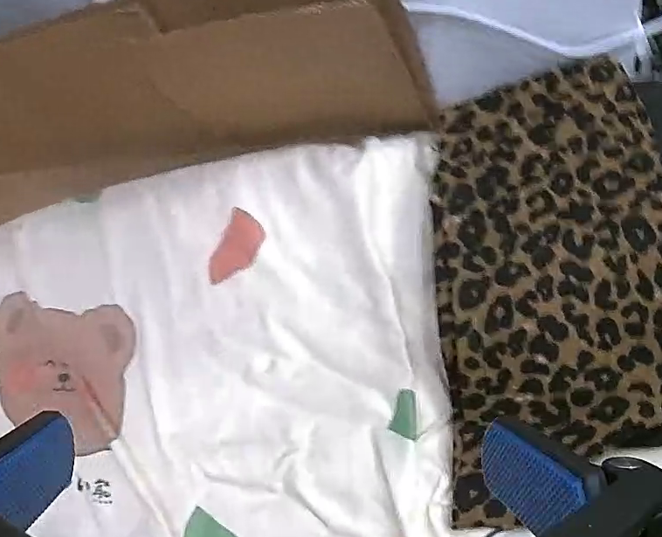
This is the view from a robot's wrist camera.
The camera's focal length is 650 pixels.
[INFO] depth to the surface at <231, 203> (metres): 0.641
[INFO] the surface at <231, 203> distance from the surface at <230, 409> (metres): 0.206
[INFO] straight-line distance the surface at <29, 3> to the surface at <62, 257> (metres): 0.284
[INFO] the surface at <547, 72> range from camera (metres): 0.527
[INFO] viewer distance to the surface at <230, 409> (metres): 0.554
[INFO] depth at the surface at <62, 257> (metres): 0.681
